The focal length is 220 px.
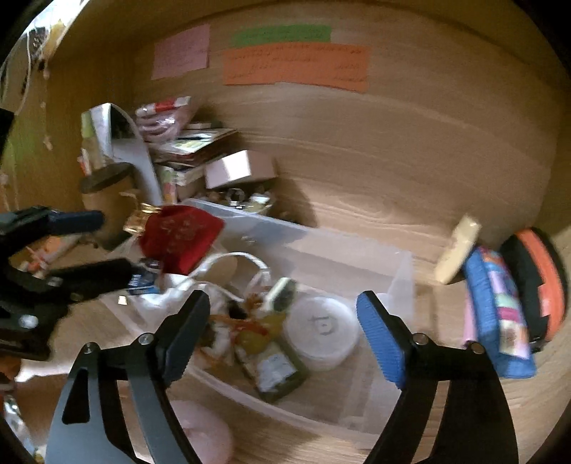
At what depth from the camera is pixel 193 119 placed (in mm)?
317

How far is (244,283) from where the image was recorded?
24.4 centimetres

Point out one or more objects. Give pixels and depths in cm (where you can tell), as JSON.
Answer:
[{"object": "white round disc", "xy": [323, 330], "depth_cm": 16.4}, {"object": "clear plastic bin", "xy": [400, 271]}, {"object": "small bottle", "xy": [275, 368], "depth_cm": 12.8}, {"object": "blue pouch", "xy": [500, 311]}, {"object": "orange-black case", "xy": [539, 286]}, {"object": "red pouch", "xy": [178, 237], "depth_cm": 18.7}]

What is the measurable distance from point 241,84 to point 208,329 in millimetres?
310

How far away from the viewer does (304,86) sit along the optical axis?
9.24 inches

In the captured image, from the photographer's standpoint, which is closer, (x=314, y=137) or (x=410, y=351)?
(x=410, y=351)

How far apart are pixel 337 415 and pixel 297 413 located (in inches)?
1.26

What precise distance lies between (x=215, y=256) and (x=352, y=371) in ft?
0.540

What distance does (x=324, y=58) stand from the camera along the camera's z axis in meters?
0.203

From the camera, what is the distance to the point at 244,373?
0.134 m

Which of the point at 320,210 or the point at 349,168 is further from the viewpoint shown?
the point at 320,210

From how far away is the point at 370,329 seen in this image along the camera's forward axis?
0.094 meters

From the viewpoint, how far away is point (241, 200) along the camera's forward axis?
0.913 feet

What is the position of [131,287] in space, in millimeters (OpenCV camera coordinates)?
(-114, 38, 136)

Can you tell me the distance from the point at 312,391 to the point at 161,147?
0.315m

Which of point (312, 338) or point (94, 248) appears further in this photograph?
point (94, 248)

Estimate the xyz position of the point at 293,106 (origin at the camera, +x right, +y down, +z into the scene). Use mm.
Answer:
(15, -173, 255)

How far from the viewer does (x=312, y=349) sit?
0.498 ft
